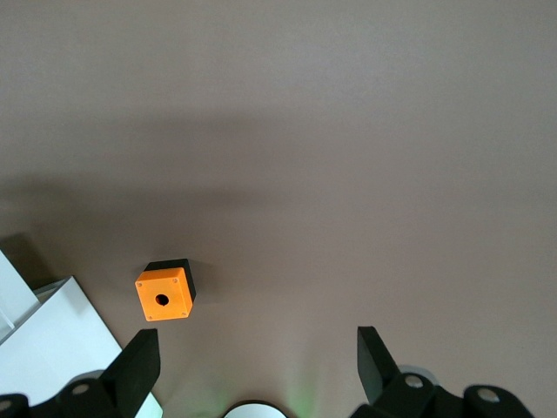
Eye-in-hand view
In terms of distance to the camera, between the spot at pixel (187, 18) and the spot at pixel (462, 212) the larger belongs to the spot at pixel (462, 212).
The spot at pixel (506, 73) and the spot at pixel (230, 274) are 54 centimetres apart.
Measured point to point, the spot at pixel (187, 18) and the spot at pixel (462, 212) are 52 centimetres apart.
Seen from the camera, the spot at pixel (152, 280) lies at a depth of 53 centimetres.
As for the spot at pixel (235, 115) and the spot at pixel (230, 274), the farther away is the spot at pixel (230, 274).
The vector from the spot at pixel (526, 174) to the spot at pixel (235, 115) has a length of 47 centimetres.
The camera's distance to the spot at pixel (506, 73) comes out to 49 centimetres.
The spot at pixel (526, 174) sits 54 centimetres from the camera.
